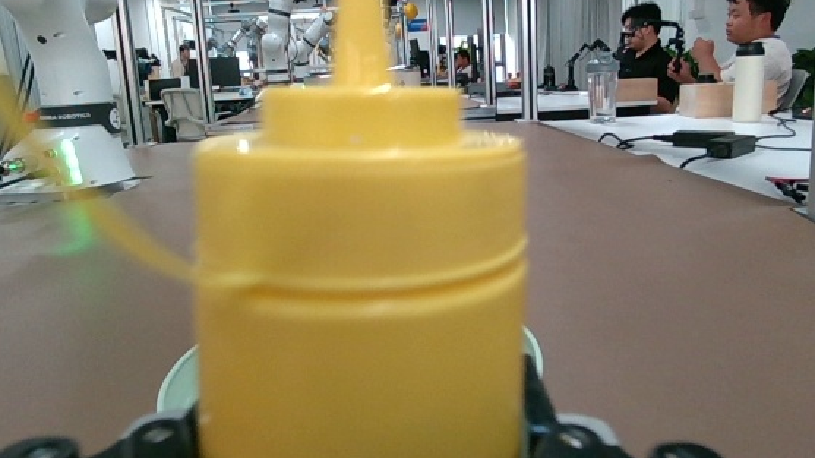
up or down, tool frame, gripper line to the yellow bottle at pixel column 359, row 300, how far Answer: Up: 4.9 cm
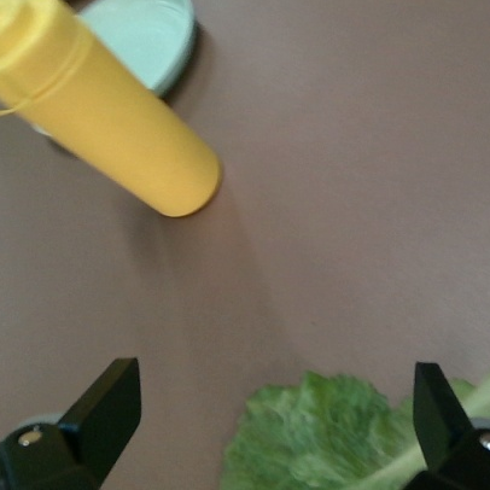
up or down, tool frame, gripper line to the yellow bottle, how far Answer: Up: 12.4 cm
